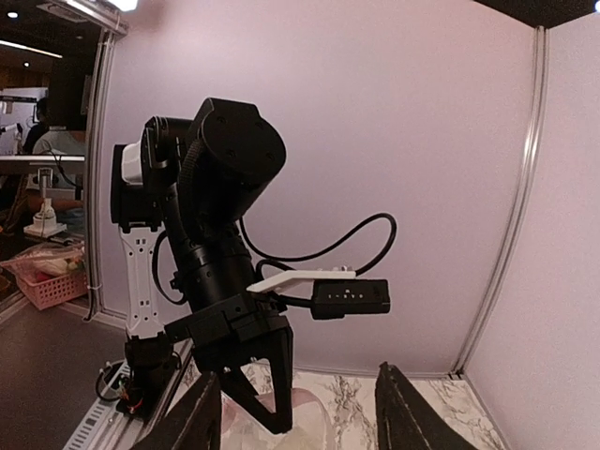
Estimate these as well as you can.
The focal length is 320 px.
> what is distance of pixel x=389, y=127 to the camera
645 mm
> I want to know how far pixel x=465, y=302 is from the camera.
743 mm
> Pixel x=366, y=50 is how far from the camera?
603 mm
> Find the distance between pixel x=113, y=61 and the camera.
611 mm
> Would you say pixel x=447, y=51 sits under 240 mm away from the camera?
No
